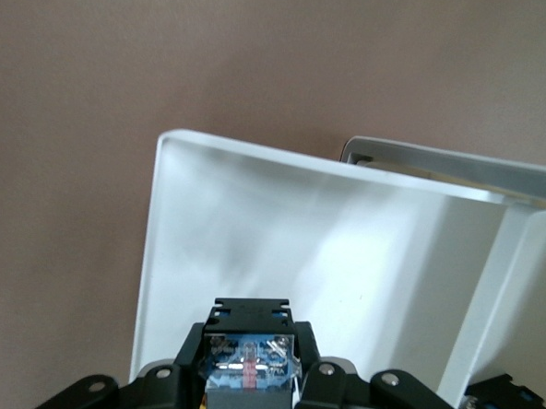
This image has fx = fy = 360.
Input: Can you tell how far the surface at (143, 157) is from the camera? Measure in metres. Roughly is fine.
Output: Its depth is about 0.25 metres.
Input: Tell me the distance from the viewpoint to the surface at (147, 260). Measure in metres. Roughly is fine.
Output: 0.23 metres or so.
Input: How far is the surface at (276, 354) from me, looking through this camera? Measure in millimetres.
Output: I'd estimate 129 millimetres.
